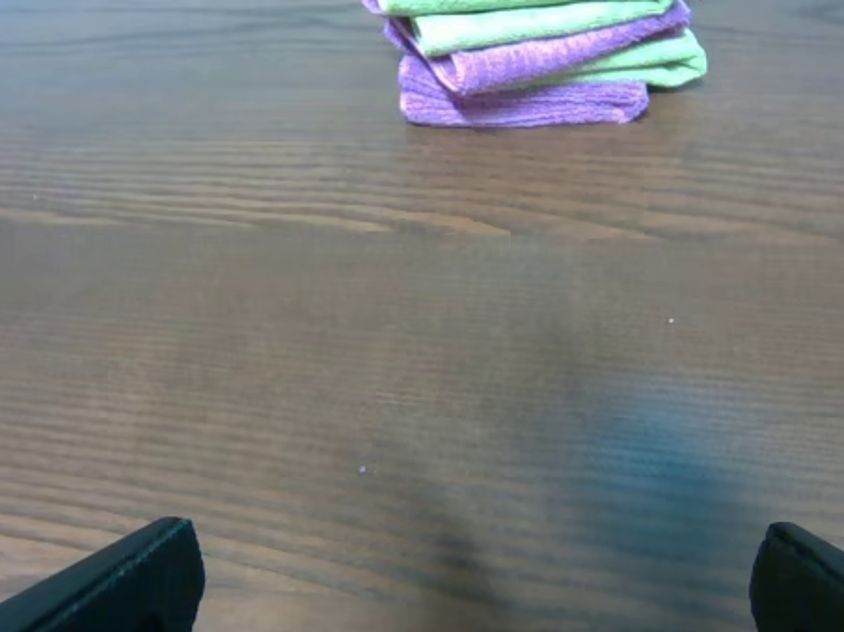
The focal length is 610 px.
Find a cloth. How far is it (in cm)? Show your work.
Location: (604, 101)
Opposite edges: (401, 88), (638, 115)
Size in the image = sqrt((638 - 401)**2 + (115 - 88)**2) = 239 px
True size ~ 14.2 cm
Depth = focal length * true size / size in the image = 610 * 14.2 / 239 = 36.2 cm
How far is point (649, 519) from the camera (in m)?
0.212
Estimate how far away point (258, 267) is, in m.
0.309
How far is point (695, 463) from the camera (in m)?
0.224
